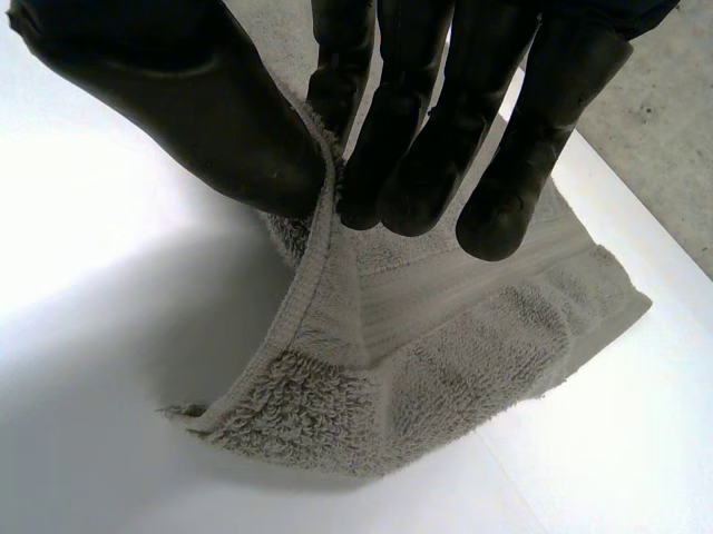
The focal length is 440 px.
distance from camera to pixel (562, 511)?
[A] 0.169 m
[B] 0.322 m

B

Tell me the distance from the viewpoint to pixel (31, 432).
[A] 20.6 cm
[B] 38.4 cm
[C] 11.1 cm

A

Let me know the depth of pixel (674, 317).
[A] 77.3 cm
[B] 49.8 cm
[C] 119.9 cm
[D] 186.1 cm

B

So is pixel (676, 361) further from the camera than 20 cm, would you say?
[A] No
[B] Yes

B

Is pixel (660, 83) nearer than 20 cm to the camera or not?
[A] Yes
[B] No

B

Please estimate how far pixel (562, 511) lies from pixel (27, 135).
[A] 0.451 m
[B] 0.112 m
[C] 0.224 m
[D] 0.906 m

A

